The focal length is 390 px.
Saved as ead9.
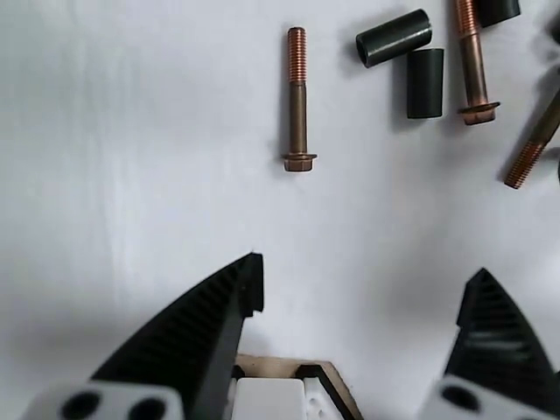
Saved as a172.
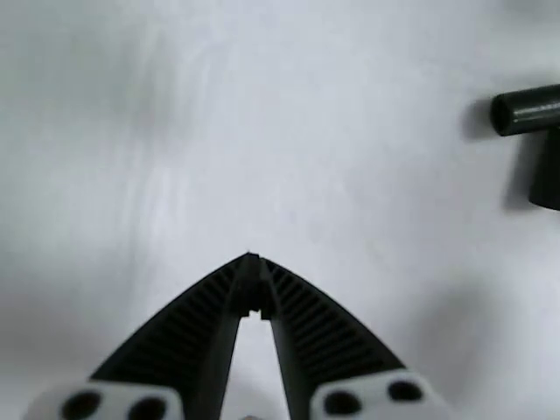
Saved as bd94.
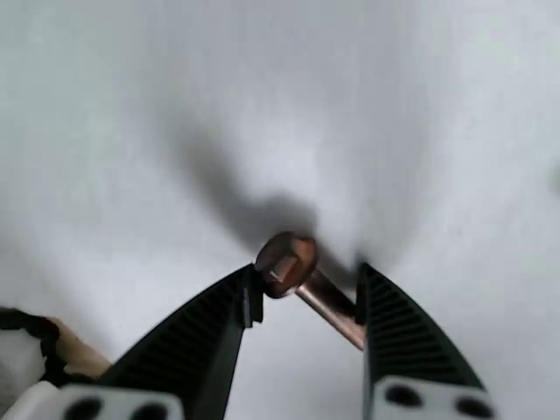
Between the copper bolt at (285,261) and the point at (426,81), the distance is 60 mm.
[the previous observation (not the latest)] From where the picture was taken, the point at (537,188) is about 174 mm away.
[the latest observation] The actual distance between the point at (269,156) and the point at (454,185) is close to 48 mm.
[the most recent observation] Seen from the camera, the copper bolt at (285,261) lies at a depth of 116 mm.
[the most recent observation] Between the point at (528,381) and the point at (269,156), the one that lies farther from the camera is the point at (528,381).
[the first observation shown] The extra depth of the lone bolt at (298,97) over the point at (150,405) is 141 mm.
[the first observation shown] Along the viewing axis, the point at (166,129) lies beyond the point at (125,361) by 135 mm.
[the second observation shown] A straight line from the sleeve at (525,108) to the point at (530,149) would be 26 mm long.
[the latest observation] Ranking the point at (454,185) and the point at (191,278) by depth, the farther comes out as the point at (191,278).
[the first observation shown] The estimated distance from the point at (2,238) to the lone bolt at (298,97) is 193 mm.
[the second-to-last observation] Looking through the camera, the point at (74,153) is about 177 mm away.
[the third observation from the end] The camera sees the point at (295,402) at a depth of 222 mm.
